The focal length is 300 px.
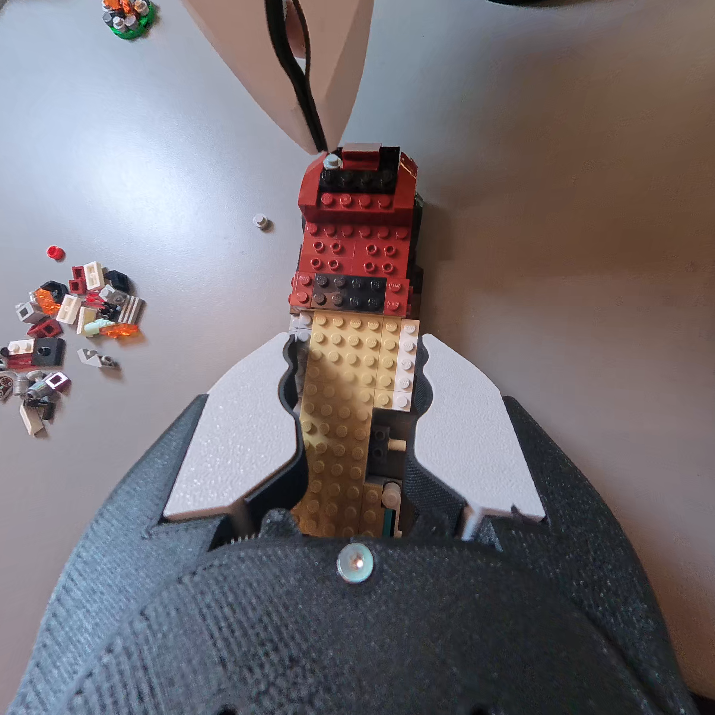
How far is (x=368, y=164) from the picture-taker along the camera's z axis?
0.127m

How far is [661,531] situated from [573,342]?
0.086 metres

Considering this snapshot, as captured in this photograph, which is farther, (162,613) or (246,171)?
(246,171)

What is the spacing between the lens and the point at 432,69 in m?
0.168

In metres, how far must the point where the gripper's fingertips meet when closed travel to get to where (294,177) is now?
0.105

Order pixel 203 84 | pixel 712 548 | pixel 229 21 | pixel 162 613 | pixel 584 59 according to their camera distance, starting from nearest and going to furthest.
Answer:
1. pixel 162 613
2. pixel 229 21
3. pixel 712 548
4. pixel 584 59
5. pixel 203 84

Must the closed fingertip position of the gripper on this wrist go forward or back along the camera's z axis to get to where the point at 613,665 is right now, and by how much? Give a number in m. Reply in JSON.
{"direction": "back", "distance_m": 0.104}

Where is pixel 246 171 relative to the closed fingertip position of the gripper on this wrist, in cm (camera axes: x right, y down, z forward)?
(-6.5, -10.0, 3.2)

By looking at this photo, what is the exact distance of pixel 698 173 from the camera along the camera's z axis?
0.468 ft

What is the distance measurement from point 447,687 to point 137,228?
0.236 meters

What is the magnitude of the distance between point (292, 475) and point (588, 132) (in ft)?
0.691

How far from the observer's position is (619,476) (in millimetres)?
132

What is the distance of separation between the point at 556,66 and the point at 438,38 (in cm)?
6.6

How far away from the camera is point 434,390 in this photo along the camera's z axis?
0.094 metres

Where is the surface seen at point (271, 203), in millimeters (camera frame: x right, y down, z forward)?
(-49, -88, 172)

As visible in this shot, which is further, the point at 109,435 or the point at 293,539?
the point at 109,435

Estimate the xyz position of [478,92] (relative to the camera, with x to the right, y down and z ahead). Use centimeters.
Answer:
(6.6, -14.4, 16.3)

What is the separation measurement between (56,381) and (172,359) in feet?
0.234

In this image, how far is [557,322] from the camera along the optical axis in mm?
143

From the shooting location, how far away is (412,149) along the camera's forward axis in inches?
6.46

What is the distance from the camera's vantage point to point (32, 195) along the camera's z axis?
194 millimetres

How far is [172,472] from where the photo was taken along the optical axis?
6.8cm

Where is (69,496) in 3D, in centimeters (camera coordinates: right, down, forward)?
(-15.8, 7.6, 16.4)

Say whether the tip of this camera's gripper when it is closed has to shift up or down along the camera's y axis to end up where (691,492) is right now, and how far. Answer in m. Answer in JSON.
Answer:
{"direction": "down", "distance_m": 0.066}

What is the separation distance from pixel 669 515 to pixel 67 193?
1.199 feet

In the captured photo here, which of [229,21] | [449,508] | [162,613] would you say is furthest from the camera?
[229,21]

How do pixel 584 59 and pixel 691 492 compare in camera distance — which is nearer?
pixel 691 492
